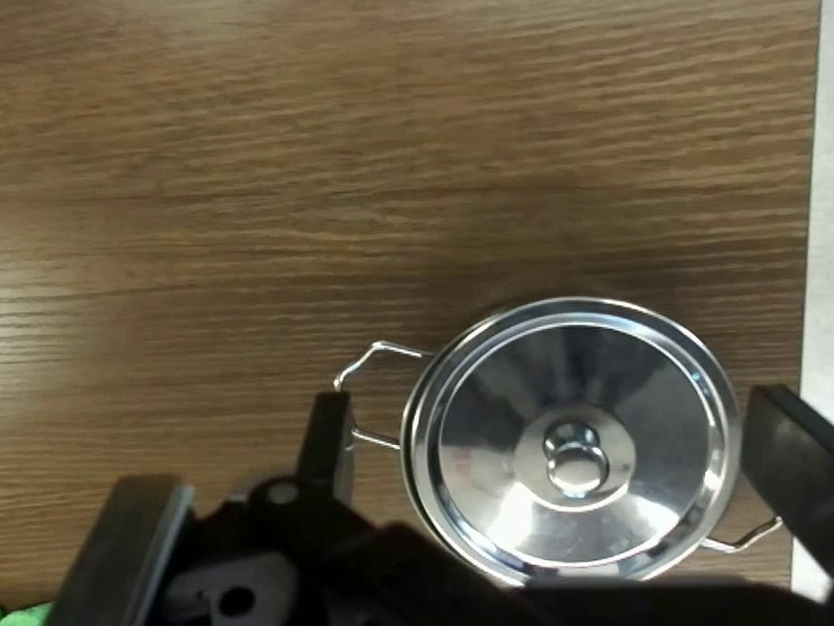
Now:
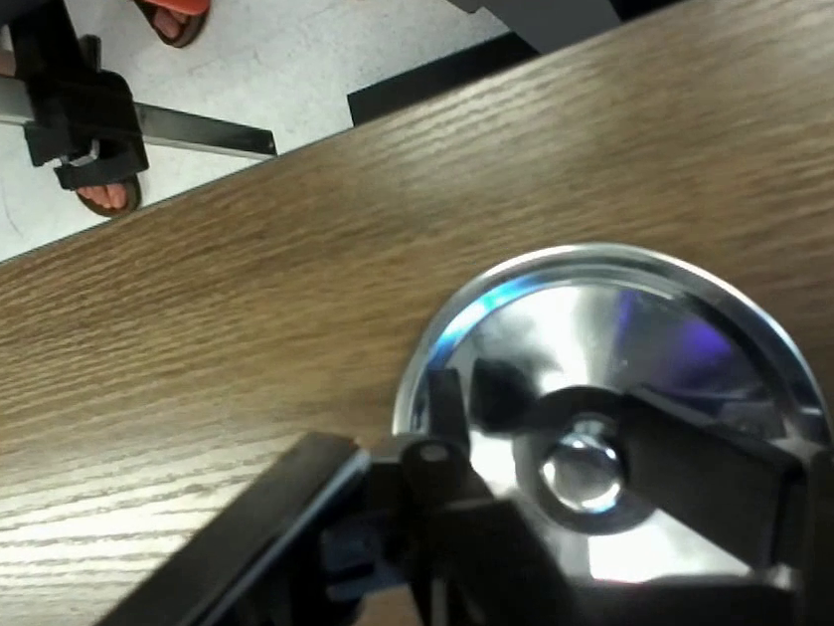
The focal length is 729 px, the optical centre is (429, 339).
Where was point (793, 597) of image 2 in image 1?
on the gripper
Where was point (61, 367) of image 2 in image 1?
out of view
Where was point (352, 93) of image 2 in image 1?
out of view
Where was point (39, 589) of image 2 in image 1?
out of view
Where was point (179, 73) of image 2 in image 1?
out of view
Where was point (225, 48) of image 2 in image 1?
out of view
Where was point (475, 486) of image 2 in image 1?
on the gripper
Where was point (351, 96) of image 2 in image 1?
out of view
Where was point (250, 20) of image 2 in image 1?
out of view
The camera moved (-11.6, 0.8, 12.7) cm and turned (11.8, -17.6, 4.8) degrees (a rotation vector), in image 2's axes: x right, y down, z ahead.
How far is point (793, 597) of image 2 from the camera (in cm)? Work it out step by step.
Same point in image 1: it moves with the camera, so can't triangulate
Depth by eye ≈ 8.4 cm
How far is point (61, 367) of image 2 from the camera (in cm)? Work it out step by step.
Same point in image 1: out of view, so can't triangulate
Depth by eye ≈ 24.3 cm
